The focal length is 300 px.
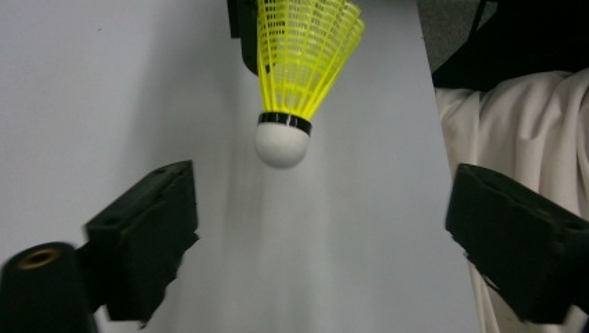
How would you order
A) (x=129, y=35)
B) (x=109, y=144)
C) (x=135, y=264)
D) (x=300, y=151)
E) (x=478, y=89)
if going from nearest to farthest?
1. (x=135, y=264)
2. (x=300, y=151)
3. (x=109, y=144)
4. (x=129, y=35)
5. (x=478, y=89)

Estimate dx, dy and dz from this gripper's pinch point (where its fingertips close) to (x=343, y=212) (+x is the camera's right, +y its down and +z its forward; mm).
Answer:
(28, 29, 119)

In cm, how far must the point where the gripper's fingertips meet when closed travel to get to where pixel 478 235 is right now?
5.2

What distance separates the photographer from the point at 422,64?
0.281 m

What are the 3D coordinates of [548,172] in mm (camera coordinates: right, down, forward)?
(193, 5, 225)

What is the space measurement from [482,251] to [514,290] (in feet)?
0.038

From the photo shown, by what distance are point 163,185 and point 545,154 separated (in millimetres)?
275

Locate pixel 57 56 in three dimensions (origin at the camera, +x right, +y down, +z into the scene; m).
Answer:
(-0.223, -0.104, 0.282)

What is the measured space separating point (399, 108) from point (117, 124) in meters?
0.245

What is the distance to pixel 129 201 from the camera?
7.0 centimetres

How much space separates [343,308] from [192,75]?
233 mm

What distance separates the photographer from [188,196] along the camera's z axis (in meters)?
0.087

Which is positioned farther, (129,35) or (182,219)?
(129,35)

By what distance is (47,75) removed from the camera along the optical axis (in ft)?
0.900

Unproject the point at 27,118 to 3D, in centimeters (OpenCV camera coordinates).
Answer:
(-23.0, -4.1, 25.8)

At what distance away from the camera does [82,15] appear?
0.986 ft

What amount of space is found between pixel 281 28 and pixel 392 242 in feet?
0.549

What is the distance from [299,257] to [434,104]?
0.584 feet

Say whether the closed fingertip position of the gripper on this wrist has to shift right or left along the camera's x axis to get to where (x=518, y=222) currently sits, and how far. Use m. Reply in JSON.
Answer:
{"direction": "right", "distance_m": 0.040}

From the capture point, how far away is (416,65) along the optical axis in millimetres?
280

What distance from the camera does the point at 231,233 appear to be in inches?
8.86

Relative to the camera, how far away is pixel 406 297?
21.0 cm

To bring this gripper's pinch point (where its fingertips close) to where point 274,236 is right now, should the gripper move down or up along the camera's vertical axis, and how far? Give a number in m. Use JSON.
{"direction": "down", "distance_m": 0.046}

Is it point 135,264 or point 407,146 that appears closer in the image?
point 135,264

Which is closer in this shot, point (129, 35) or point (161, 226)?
point (161, 226)

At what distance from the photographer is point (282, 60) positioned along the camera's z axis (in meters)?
0.141

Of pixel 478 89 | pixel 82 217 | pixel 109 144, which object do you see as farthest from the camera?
pixel 478 89
